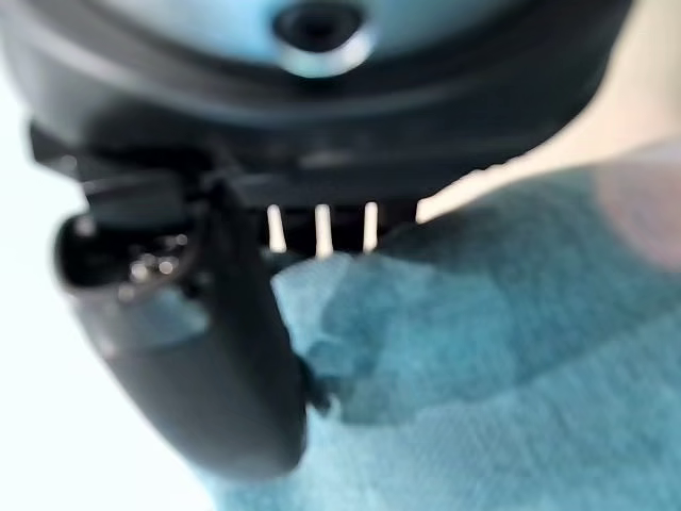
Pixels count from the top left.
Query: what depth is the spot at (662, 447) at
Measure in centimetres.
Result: About 7.1 centimetres from the camera.
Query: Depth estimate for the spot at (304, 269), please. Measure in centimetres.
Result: Estimated at 9.9 centimetres.
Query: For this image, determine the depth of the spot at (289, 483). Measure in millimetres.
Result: I'd estimate 88 millimetres.
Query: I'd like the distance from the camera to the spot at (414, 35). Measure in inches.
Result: That's 1.7 inches.
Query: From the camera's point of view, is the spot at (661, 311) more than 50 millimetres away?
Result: Yes
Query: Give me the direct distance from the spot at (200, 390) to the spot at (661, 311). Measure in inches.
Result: I'd say 4.2 inches.
